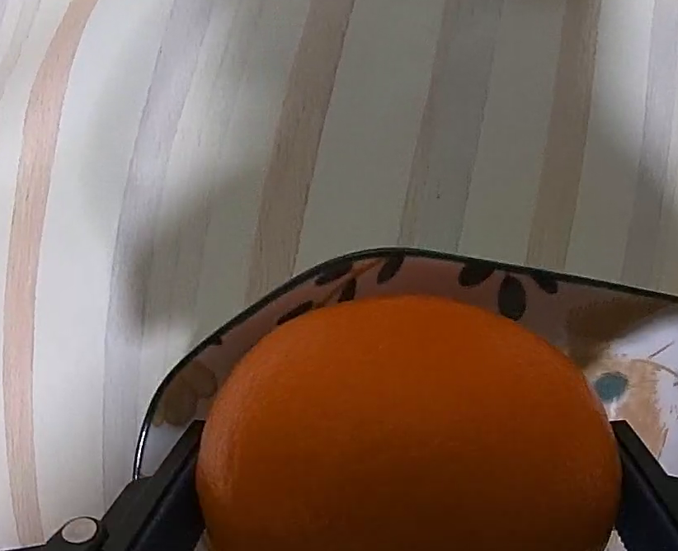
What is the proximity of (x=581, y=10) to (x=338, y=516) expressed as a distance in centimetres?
16.0

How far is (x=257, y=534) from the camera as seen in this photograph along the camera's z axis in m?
0.08

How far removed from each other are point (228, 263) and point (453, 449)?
0.280 ft

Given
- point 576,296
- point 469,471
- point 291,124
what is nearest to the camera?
point 469,471

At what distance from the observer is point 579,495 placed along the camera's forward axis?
0.246ft

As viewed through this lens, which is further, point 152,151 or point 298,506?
point 152,151

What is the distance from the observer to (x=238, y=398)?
87 mm

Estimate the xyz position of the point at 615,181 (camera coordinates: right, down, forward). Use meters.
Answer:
(0.086, -0.030, 0.139)

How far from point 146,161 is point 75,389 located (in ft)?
0.24

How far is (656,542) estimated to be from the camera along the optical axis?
2.66 inches

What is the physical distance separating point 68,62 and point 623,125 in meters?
0.18

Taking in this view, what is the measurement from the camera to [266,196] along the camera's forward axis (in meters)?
0.14

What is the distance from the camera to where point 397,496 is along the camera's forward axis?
0.07 meters

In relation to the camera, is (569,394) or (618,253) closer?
(569,394)

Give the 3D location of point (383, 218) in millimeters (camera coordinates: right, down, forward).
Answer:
(12, -16, 139)

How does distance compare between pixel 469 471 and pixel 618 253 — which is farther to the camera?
pixel 618 253

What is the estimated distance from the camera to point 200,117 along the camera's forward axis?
135 millimetres

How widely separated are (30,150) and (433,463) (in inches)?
5.65

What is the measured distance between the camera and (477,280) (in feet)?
0.37

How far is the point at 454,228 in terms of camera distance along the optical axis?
0.14m

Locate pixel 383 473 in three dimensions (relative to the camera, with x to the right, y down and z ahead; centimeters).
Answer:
(0.7, 3.1, 7.5)

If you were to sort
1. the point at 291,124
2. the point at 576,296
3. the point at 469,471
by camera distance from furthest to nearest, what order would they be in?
the point at 291,124, the point at 576,296, the point at 469,471

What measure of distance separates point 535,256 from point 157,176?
11.2 centimetres
